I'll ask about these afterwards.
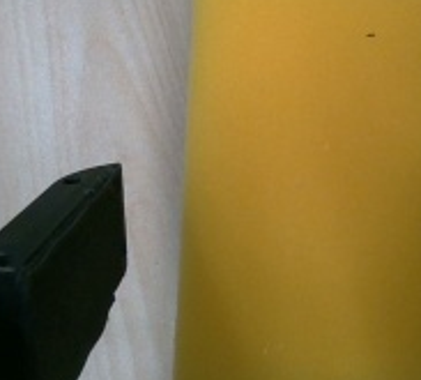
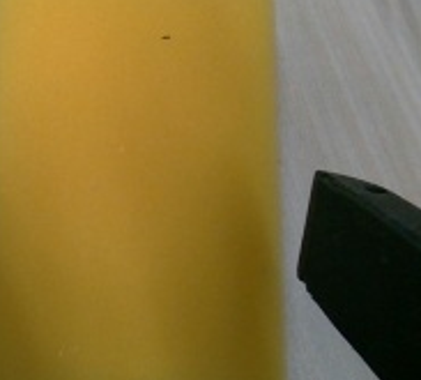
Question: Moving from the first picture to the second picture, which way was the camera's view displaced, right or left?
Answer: right

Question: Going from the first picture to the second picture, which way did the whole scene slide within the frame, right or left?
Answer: left

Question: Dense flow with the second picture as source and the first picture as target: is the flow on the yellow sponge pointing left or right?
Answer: right

